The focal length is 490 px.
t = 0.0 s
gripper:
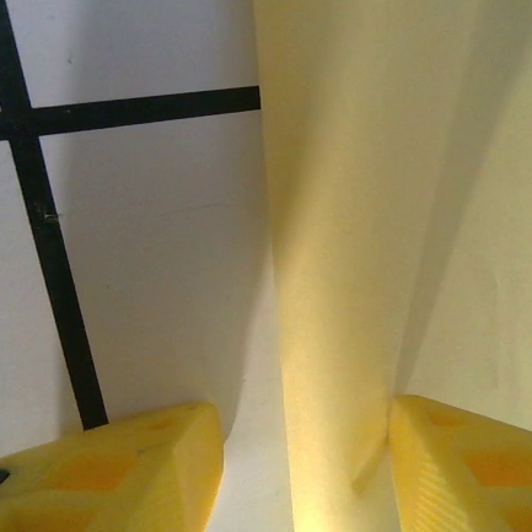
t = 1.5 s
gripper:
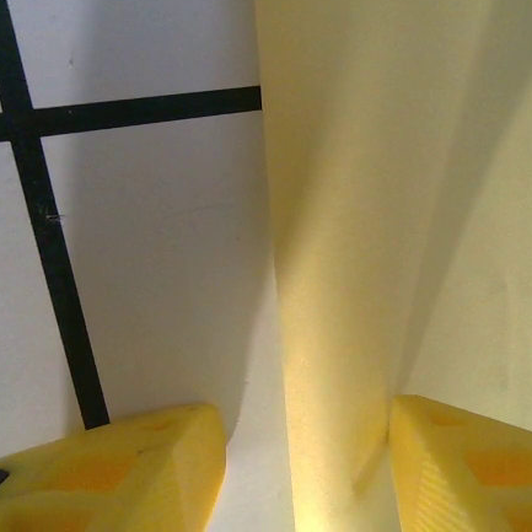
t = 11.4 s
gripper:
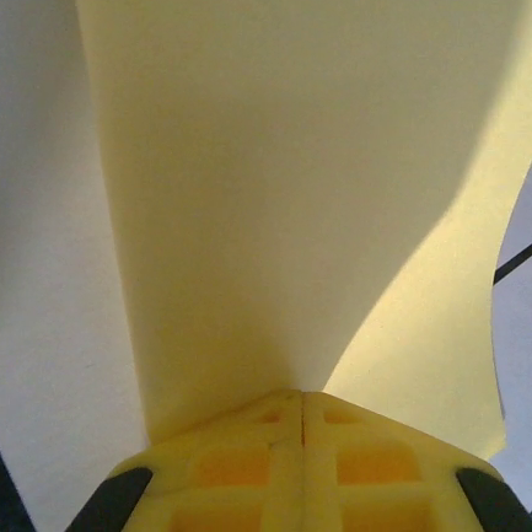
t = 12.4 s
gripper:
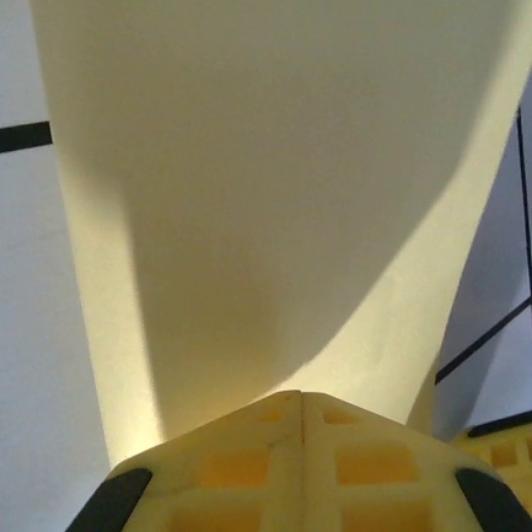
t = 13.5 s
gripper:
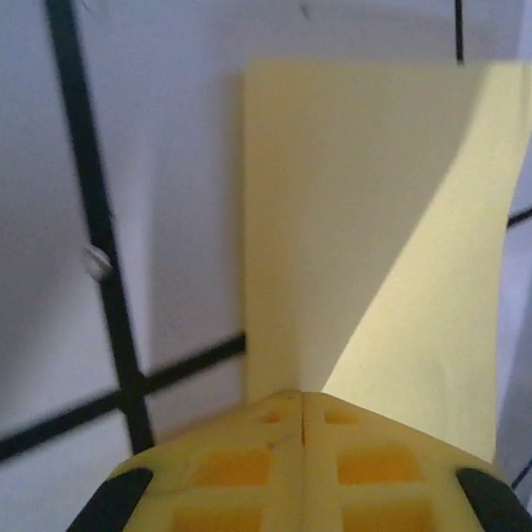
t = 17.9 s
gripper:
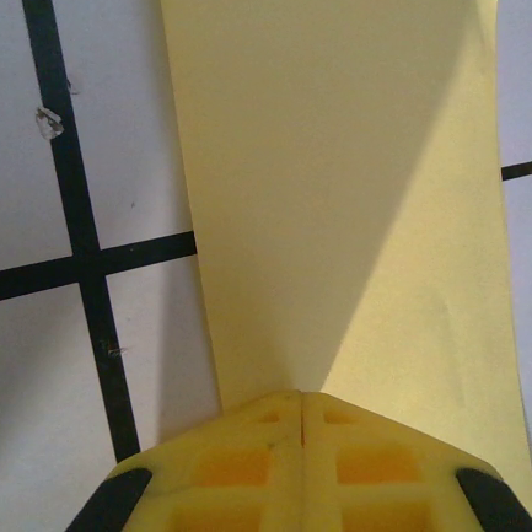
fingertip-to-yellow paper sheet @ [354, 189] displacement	1 centimeter to the right, then 4 centimeters up, then 3 centimeters forward
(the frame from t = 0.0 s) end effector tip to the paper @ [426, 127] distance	6 centimeters
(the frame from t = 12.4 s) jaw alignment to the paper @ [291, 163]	0 centimeters to the left, then 5 centimeters up
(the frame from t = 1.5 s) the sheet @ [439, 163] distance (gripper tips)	6 centimeters
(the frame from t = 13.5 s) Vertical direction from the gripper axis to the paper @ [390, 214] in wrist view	Up
